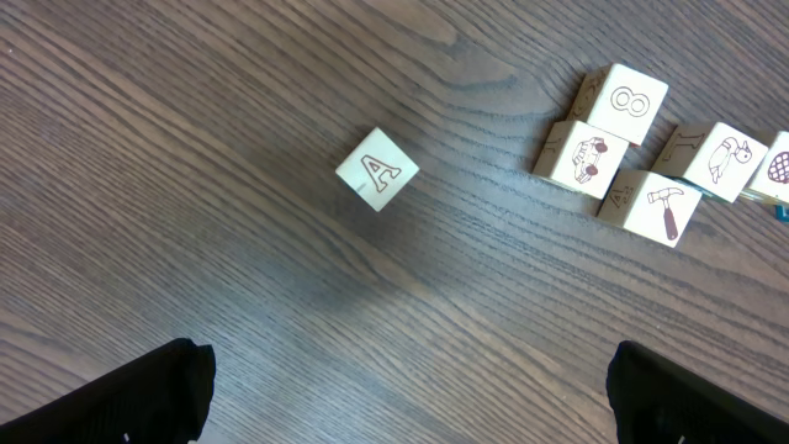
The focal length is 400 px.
Operator: How should the TCP move, along its own three axes, to reach the lettered cube located at (710, 156), in millimetres? Answer in a sentence.
Robot: That's 154 millimeters to the right, 17 millimeters up and 118 millimeters forward.
Operator: Vertically, in the gripper's view, how far is the X-marked cube located at (376, 170) from the jaws' center line, in millimetres? Tell me briefly.
Robot: Just 10 millimeters up.
Operator: How much approach distance remains between the fingertips and the X-marked cube located at (376, 170), in millimetres? Tell me briefly.
Robot: 114 millimeters more.
Operator: How far to the left or right of where the gripper is pointing is the X-marked cube located at (376, 170), in millimetres? Tell me briefly.
Robot: Close to 9 millimeters to the left.
